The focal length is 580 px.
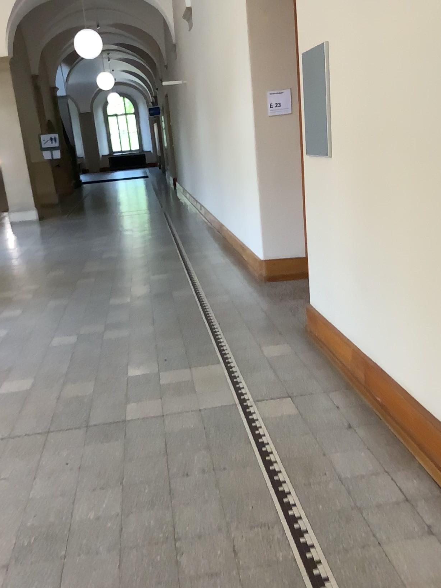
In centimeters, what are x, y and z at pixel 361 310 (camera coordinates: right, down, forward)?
(74, 9, 304)

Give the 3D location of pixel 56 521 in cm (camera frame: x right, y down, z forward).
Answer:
(-65, 90, 226)

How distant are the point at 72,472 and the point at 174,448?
0.48 m

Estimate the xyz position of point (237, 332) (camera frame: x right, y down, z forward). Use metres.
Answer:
(0.12, 0.28, 4.22)

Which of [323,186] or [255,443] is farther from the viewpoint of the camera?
[323,186]

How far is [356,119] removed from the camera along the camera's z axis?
2.77m

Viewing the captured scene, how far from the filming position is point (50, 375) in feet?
12.2

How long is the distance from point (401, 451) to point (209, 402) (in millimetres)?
1070

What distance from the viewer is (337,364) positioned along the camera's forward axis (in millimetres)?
3406

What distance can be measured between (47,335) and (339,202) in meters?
2.57

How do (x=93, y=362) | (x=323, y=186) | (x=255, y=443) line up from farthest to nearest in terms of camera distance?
(x=93, y=362) → (x=323, y=186) → (x=255, y=443)

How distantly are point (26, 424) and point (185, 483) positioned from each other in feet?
3.65

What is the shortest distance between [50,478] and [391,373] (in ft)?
5.40

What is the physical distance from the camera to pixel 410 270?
2.41 meters

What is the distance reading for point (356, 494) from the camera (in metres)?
2.27

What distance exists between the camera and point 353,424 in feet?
9.23

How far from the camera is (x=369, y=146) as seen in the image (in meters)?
2.64

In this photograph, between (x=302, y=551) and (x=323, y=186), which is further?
(x=323, y=186)

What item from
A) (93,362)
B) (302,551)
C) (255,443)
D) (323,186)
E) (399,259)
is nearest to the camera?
(302,551)

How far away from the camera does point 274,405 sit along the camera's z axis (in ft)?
10.1

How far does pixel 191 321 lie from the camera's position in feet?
14.9

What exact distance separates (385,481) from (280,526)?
0.51 m

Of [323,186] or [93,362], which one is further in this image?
[93,362]
